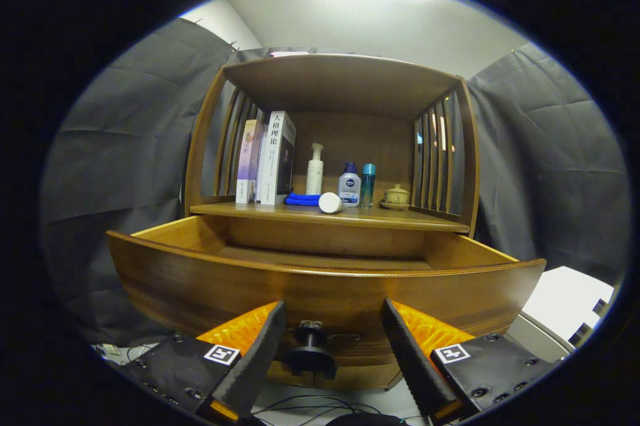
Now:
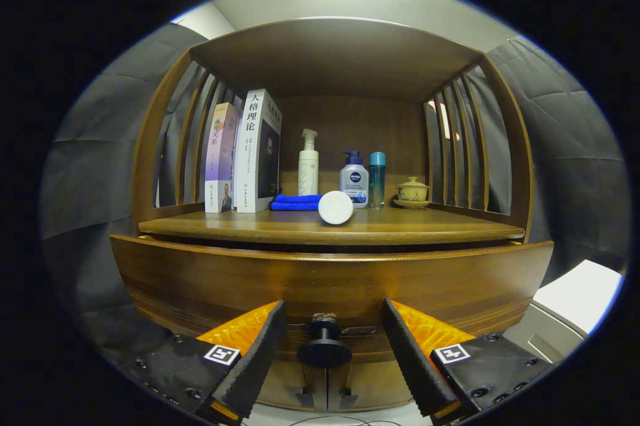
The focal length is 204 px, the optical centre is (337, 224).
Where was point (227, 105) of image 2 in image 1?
[255, 122]
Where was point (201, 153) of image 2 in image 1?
[233, 157]
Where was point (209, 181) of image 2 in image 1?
[241, 179]
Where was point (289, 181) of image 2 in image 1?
[298, 183]
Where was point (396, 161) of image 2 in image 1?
[386, 170]
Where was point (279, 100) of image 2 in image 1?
[294, 117]
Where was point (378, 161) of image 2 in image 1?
[369, 171]
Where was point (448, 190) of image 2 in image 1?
[426, 196]
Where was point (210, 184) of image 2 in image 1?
[241, 182]
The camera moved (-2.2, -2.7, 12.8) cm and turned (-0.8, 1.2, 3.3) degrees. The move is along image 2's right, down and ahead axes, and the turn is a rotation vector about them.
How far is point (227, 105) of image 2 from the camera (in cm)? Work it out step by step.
In image 1: (255, 122)
Lens distortion: too large to triangulate
Depth by eye ≈ 26.6 cm
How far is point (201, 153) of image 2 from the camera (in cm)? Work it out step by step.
In image 1: (233, 157)
Lens distortion: too large to triangulate
Depth by eye ≈ 30.7 cm
